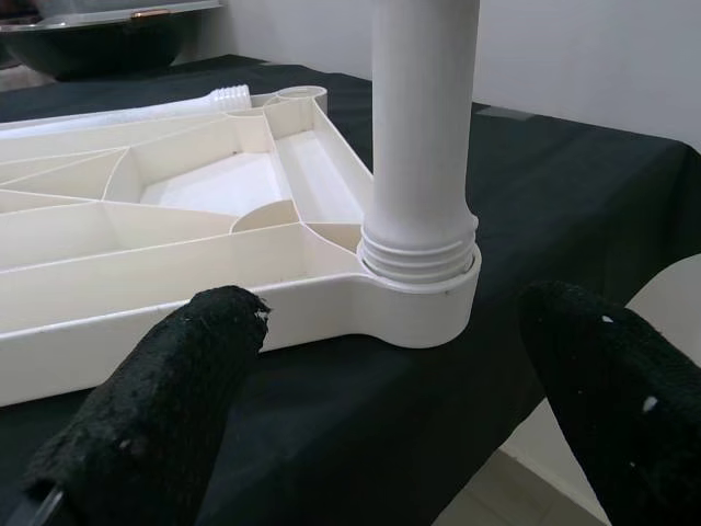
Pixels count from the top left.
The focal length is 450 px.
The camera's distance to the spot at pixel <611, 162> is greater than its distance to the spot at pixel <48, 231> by 6 inches.
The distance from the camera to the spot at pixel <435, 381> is 7 inches.
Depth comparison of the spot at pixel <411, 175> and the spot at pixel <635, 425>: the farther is the spot at pixel <411, 175>.
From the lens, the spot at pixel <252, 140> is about 13 inches away.
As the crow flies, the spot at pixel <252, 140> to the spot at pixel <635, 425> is 13 inches.
